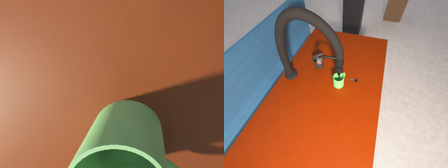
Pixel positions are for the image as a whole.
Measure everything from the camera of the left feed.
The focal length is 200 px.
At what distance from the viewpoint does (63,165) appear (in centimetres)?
24.2

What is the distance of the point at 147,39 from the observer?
18.9cm

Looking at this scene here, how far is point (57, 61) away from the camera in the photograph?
0.210 m

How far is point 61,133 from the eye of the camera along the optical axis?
231 millimetres

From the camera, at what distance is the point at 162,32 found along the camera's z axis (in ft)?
0.608

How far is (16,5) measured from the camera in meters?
0.202

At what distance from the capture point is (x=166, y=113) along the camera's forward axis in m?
0.206

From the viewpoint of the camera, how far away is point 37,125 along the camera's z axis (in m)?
0.233

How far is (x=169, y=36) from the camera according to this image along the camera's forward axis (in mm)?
185
